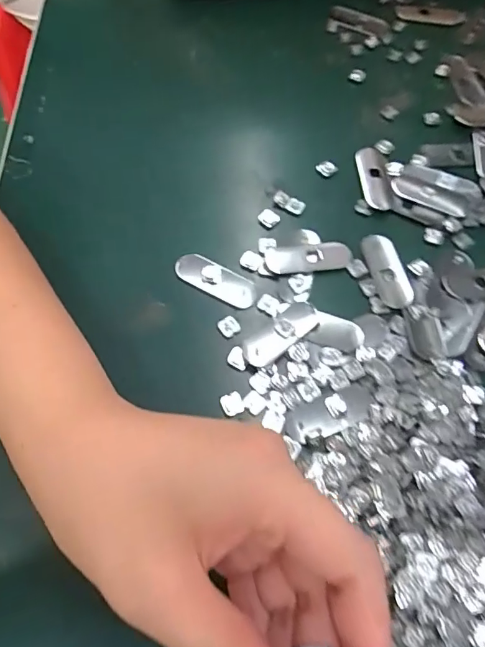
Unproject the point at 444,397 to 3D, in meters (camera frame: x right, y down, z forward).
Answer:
(0.106, 0.039, 0.246)

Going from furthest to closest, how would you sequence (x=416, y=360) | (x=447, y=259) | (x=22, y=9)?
(x=22, y=9) → (x=447, y=259) → (x=416, y=360)

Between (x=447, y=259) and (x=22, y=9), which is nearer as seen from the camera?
(x=447, y=259)

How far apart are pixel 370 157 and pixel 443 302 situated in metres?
0.109

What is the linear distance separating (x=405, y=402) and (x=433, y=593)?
86 mm

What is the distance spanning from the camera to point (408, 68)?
34.7 centimetres

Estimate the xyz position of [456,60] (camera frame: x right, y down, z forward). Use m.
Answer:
(0.157, -0.194, 0.348)

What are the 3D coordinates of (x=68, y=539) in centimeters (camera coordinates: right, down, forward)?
(-5.5, 6.8, 14.9)

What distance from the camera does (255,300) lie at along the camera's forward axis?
0.268 meters

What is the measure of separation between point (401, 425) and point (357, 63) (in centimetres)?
26.6

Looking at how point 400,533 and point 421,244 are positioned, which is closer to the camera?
point 400,533

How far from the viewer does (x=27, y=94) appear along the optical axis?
0.319 m

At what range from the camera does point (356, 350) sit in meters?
0.256

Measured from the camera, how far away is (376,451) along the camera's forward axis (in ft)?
0.769

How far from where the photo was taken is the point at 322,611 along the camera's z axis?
0.141 metres

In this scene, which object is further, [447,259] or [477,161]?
[477,161]

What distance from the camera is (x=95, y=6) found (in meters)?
0.366

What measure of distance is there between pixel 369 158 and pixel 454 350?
136 mm

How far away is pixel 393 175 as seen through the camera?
1.001ft

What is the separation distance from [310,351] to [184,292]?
0.079 meters

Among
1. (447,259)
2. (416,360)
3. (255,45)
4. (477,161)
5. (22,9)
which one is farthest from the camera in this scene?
(22,9)

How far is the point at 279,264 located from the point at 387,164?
10.5 cm

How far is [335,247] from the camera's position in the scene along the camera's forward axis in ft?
0.928
